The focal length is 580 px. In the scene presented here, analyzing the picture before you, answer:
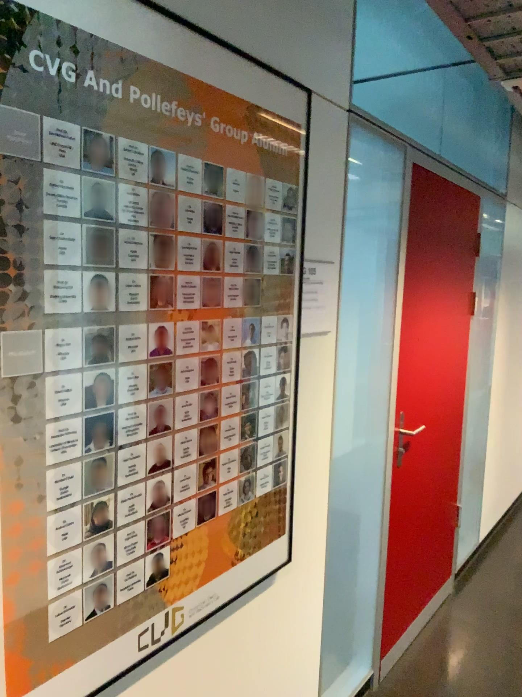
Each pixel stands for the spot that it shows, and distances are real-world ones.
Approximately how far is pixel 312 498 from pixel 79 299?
1.09 meters

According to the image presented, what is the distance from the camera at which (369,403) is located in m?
2.15

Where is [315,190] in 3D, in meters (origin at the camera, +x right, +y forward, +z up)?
(0.16, 1.64, 0.42)

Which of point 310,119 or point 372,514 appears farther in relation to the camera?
point 372,514

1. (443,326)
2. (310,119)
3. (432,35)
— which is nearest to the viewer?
(310,119)

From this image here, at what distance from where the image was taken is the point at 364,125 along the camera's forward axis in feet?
6.14

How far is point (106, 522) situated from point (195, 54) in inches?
37.1

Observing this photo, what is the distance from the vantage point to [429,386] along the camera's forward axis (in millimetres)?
2635

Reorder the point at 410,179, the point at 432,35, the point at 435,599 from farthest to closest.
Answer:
the point at 432,35, the point at 435,599, the point at 410,179

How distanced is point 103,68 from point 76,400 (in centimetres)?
57

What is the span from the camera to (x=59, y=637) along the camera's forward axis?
40.7 inches

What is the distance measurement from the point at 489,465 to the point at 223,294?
2.90 metres

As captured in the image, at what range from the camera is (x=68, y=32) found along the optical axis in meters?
0.93

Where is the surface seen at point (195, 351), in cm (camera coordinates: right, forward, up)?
(-14, 126, -2)

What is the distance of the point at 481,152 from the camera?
3.44 meters

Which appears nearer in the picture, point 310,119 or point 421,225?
point 310,119

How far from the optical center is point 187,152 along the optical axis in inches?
46.7

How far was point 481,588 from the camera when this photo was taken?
125 inches

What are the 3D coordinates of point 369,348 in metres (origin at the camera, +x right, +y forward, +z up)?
(0.39, 2.08, -0.03)

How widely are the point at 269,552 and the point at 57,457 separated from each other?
81 centimetres

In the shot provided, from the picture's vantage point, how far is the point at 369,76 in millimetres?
3789

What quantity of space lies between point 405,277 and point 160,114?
4.59 feet

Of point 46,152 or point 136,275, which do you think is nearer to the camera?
point 46,152
